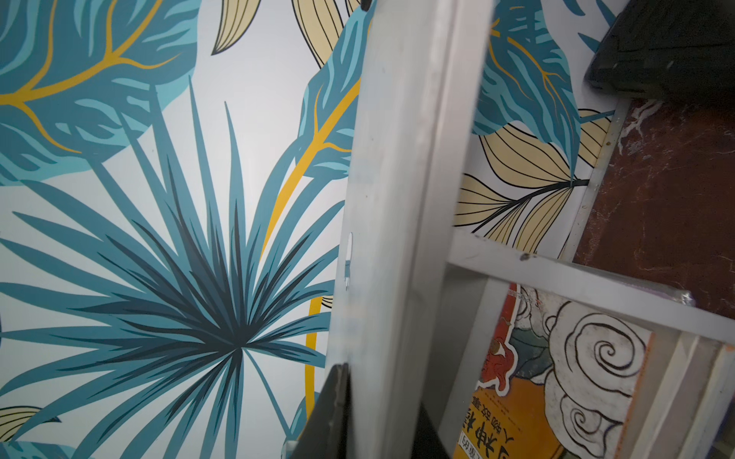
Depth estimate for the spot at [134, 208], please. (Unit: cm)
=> 31.6 cm
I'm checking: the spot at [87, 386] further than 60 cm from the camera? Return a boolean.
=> False
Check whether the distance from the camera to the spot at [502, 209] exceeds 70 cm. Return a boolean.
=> False
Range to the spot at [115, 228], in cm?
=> 31.5 cm
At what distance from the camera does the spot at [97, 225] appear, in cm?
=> 31.0 cm
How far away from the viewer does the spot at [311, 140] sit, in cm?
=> 34.6 cm
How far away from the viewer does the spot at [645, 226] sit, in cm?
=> 33.6 cm
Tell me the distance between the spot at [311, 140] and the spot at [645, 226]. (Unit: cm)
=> 45.2 cm
